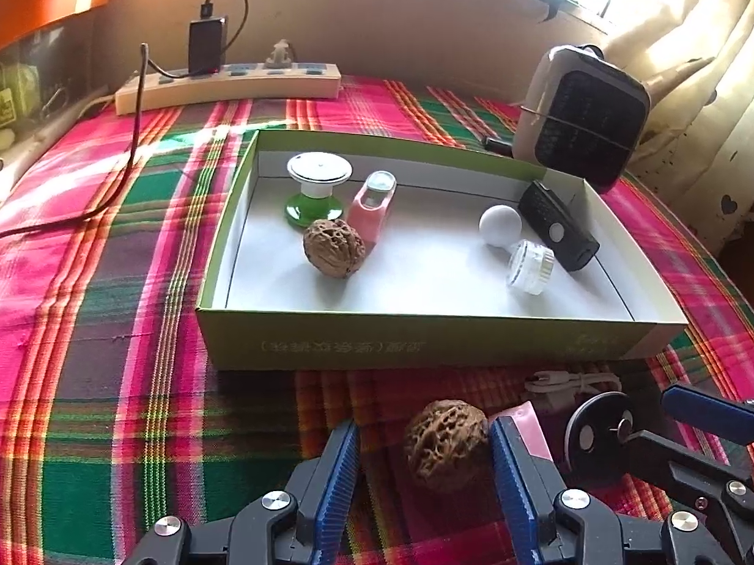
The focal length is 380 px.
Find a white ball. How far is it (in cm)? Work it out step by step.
Position in the image: (499, 226)
Endpoints: (500, 204), (500, 247)
Size in pixels = 247 - 204 = 43 px
True size: about 2.5 cm
Depth = focal length * true size / size in pixels = 380 * 2.5 / 43 = 22.1 cm
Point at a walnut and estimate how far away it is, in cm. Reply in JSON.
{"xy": [445, 444], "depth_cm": 11.3}
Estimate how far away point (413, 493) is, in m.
0.125
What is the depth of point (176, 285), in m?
0.149
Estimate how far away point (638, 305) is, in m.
0.217
